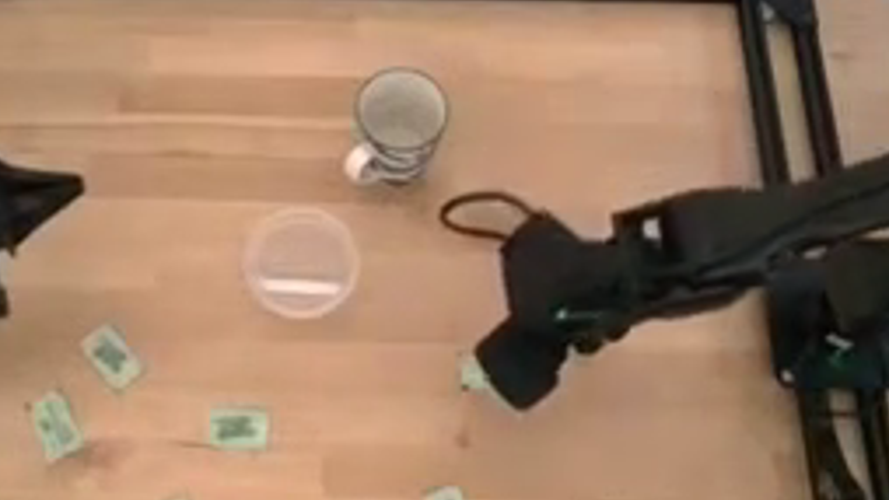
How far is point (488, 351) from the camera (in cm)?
87.1
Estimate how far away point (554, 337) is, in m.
0.90
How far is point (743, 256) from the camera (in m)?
0.74
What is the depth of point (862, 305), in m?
0.89
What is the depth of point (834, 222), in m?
0.72
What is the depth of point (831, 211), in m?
0.72
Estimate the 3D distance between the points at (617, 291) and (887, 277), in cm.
25.5
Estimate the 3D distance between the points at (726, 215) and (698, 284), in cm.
5.2
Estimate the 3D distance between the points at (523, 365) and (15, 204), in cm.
41.9
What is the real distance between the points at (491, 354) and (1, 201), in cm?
40.2
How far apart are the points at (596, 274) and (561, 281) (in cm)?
2.5
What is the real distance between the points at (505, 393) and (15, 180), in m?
0.43
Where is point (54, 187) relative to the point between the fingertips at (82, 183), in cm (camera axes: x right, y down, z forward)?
-2.0, 0.3, -1.3
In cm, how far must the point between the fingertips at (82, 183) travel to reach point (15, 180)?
5.3
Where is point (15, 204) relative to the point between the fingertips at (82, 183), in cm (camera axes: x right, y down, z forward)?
-4.6, 1.6, -3.1
